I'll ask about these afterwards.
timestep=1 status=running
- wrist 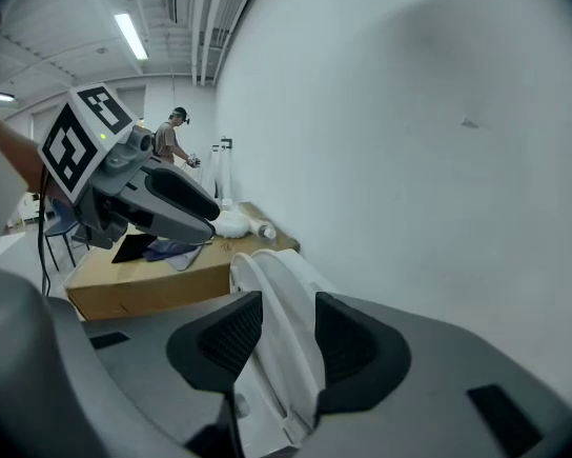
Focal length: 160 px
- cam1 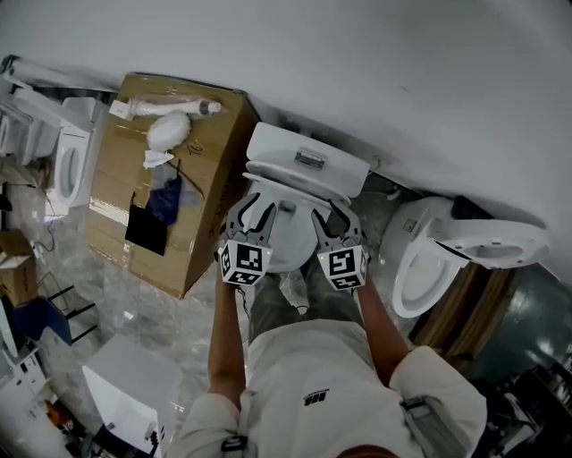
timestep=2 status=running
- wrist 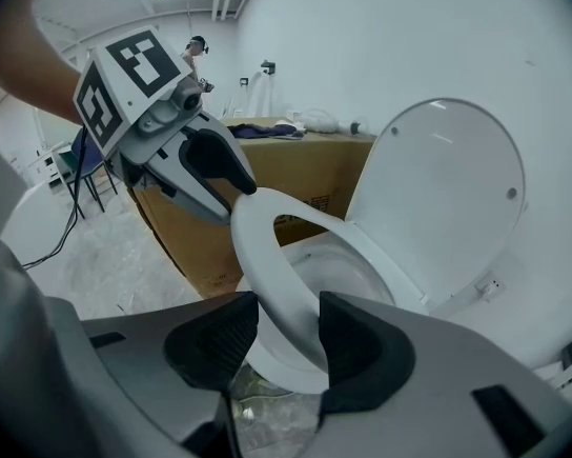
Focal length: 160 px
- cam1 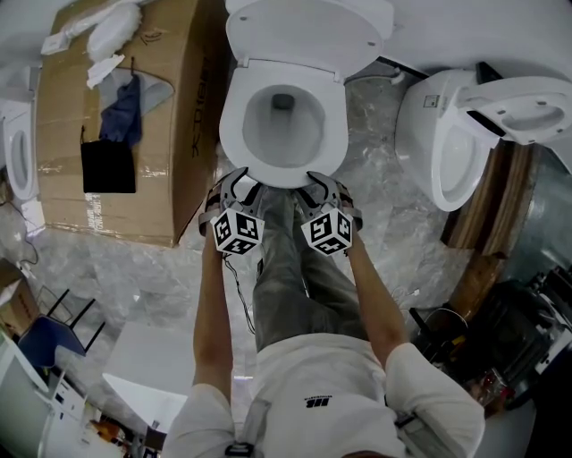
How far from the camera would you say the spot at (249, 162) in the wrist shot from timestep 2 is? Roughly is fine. 35 cm
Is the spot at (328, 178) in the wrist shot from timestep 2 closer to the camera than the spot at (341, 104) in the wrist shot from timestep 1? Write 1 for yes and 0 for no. 0
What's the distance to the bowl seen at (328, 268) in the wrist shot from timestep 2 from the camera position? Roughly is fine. 52 cm
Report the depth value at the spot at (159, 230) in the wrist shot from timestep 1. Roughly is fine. 13 cm
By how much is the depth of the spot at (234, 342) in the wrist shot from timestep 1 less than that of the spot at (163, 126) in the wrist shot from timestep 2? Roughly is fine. 3 cm
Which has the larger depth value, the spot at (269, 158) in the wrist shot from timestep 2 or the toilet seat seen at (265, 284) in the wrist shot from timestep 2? The spot at (269, 158) in the wrist shot from timestep 2
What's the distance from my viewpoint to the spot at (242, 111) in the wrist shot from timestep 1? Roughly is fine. 101 cm
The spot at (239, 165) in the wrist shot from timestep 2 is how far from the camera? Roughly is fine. 18 cm
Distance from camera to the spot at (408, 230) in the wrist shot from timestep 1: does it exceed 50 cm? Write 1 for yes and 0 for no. 0
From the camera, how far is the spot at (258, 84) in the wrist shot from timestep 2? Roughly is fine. 99 cm
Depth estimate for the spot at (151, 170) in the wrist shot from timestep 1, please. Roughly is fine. 15 cm
